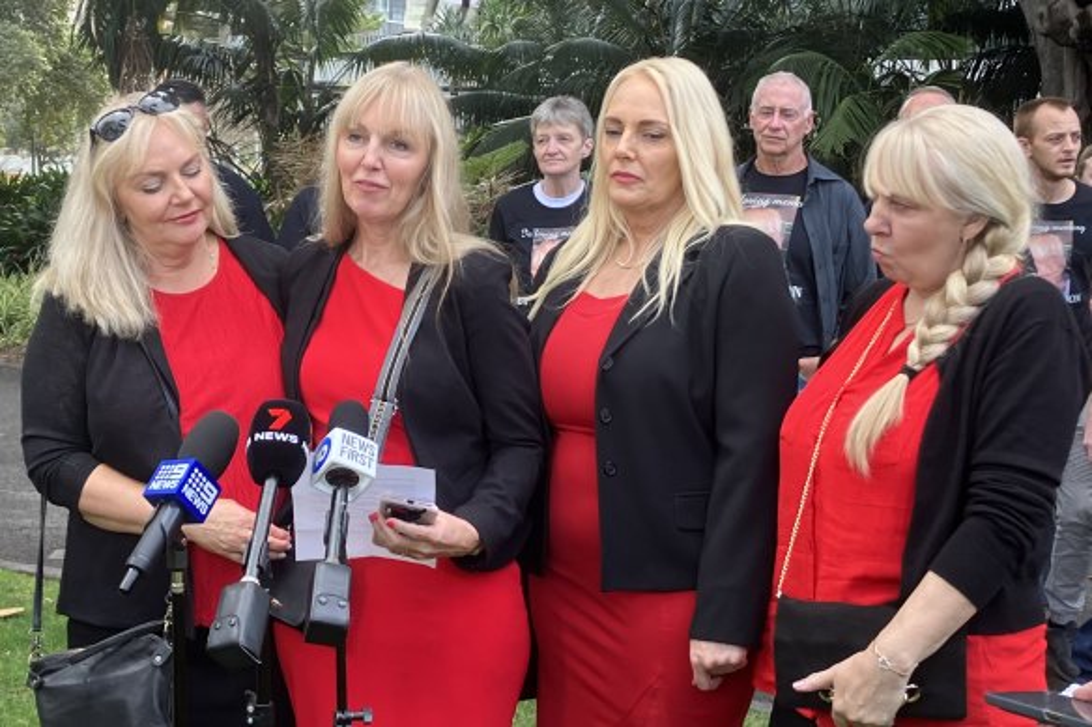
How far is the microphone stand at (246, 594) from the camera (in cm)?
254.3
